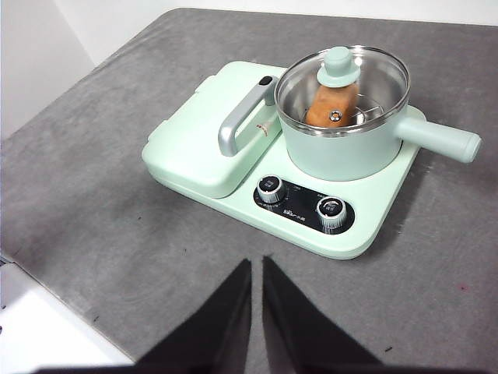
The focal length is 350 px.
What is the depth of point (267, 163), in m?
0.490
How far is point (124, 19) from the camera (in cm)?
118.2
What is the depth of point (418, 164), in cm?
49.8
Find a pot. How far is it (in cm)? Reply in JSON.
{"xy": [355, 151], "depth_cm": 40.0}
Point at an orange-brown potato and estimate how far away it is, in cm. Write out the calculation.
Location: (329, 99)
Edge pixels: (313, 101), (354, 108)
Span in pixels = √((354 - 313)² + (108 - 101)²) = 42 px
Physical span ≈ 5.0 cm
Distance from the camera = focal length × physical span / span in pixels = 350 × 5.0 / 42 = 41.7 cm
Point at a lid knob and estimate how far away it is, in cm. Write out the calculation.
Location: (338, 72)
Edge pixels: (327, 52), (345, 86)
Span in pixels = √((345 - 327)² + (86 - 52)²) = 38 px
Physical span ≈ 4.3 cm
Distance from the camera = focal length × physical span / span in pixels = 350 × 4.3 / 38 = 39.6 cm
